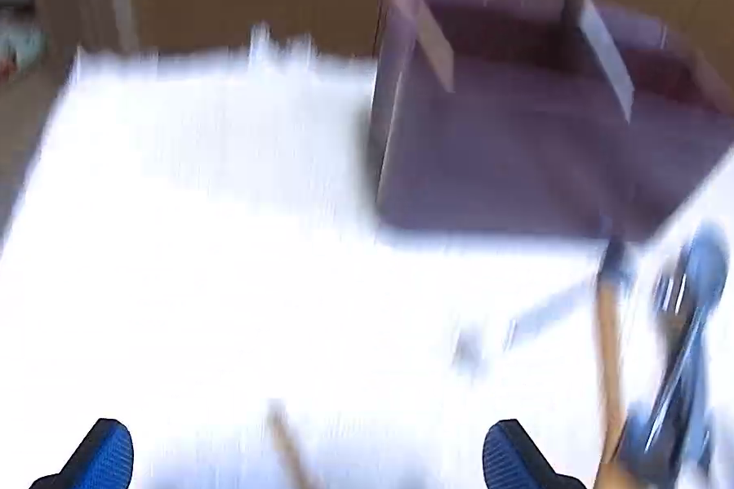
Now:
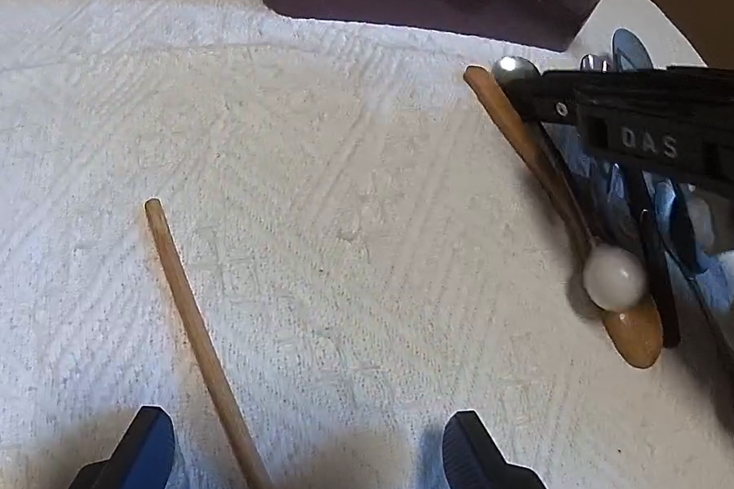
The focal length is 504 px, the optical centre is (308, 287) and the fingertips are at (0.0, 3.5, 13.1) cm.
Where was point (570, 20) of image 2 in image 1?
[658, 211]
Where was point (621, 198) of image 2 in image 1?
[660, 424]
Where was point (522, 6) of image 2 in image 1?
[615, 207]
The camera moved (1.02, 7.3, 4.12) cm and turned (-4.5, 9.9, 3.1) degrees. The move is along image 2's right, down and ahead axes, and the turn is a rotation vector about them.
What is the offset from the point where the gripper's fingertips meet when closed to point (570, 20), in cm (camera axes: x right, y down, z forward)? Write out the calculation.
In image 1: (658, 211)
Lens distortion: too large to triangulate
Estimated depth ≈ 22.0 cm
Right of the camera ≈ 14.3 cm
Down from the camera ≈ -14.6 cm
From the fingertips = (right, down, depth) - fingertips = (14.3, -14.6, 22.0) - (0.0, 3.5, 13.1) = (14.3, -18.1, 8.9) cm
Would closing now pinch that exact spot? no
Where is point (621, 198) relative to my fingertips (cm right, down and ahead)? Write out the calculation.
In image 1: (660, 424)
Lens distortion: too large to triangulate
Estimated depth ≈ 18.0 cm
Right of the camera ≈ 13.2 cm
Down from the camera ≈ -3.7 cm
From the fingertips = (right, down, depth) - fingertips = (13.2, -3.7, 18.0) - (0.0, 3.5, 13.1) = (13.2, -7.2, 4.9) cm
Would closing now pinch that exact spot? no
